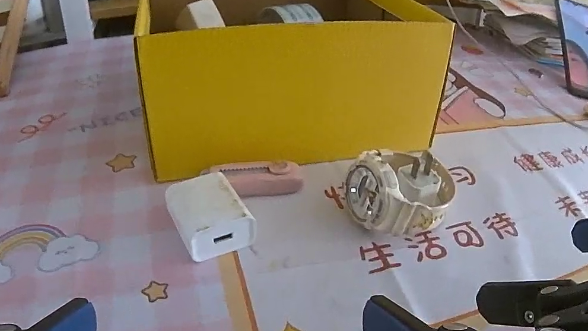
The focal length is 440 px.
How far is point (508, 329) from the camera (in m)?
0.217
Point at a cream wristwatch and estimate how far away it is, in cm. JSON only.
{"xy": [393, 194], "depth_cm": 26.1}
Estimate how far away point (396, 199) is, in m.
0.260
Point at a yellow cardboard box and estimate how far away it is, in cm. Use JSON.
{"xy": [289, 88], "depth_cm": 30.2}
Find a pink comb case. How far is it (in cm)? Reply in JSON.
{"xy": [264, 178], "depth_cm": 31.5}
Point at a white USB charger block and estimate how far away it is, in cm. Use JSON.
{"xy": [210, 220], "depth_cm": 26.7}
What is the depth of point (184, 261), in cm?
27.5
